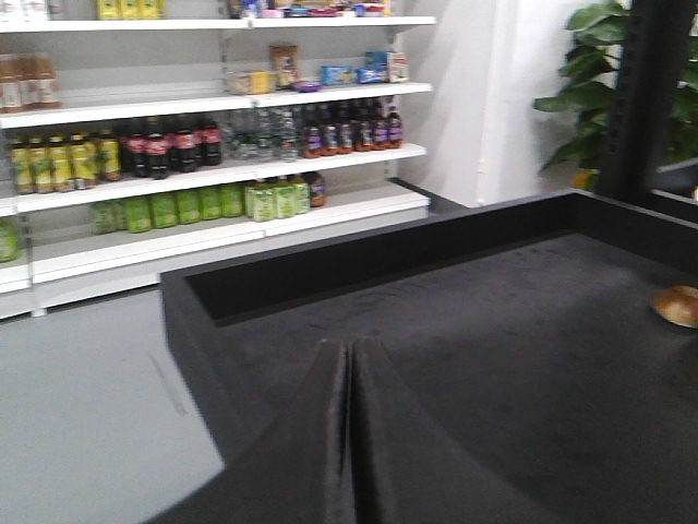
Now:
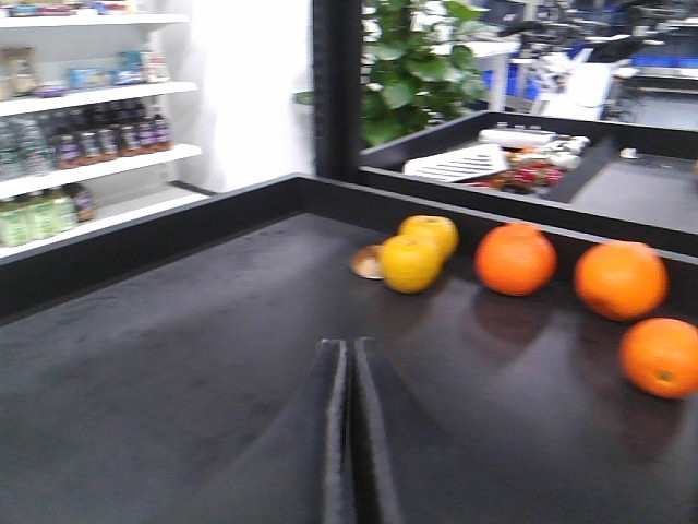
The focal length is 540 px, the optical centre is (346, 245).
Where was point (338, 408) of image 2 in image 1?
on the gripper
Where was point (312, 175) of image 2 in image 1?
[592, 193]
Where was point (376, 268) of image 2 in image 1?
[687, 314]
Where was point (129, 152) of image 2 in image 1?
[363, 147]
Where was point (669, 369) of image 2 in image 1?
out of view
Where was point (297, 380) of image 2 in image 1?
[615, 433]
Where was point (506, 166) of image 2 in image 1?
out of view
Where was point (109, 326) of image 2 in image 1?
[398, 326]
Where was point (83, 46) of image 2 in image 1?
[337, 46]
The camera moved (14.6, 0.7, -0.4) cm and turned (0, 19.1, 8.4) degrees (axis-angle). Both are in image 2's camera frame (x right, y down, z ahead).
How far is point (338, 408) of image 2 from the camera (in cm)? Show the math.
Match in image 1: it moves with the camera, so can't triangulate
Depth by eye ≈ 8.8 cm
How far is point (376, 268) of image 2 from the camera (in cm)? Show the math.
Match in image 1: (687, 314)
Lens distortion: small
Corrected for the turn = (687, 314) rotated by (0, -19.1, -8.4) degrees = (478, 273)
Disparity in x = 478 - 376 = 102 px
Pixels from centre = 478 - 346 = 132 px
Depth = (focal length * move right - pixels from centre * move ahead) / disparity = (540 * 14.6 - 132 * (-0.4)) / 102 = (7884 - (-52.8)) / 102 = 7936.8 / 102 = 77.8 cm
